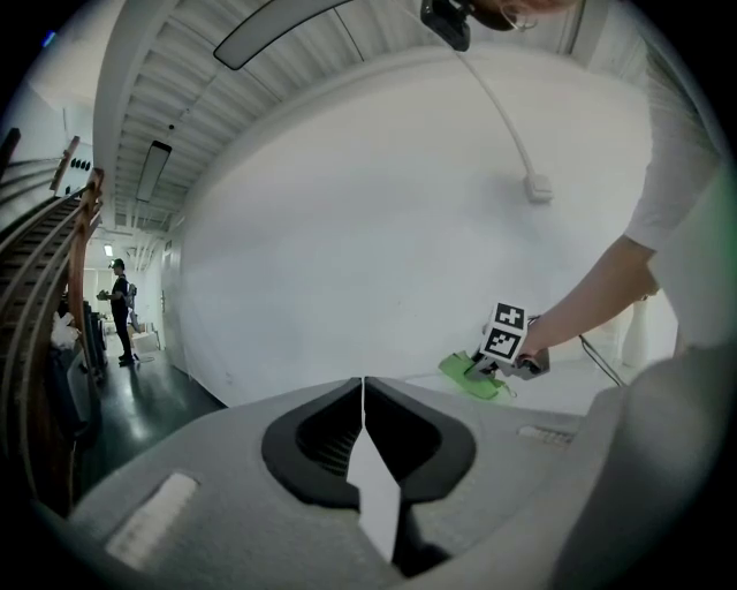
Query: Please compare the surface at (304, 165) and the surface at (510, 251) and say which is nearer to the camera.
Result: In the depth comparison of the surface at (304, 165) and the surface at (510, 251), the closer one is the surface at (510, 251).
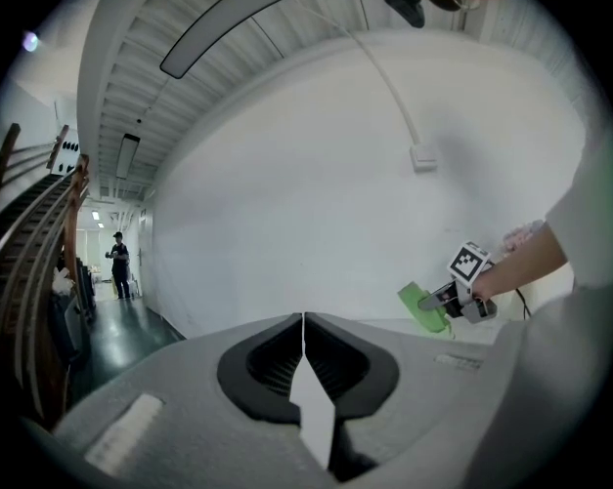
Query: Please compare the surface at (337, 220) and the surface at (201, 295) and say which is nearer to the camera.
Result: In the depth comparison of the surface at (337, 220) and the surface at (201, 295), the closer one is the surface at (337, 220).
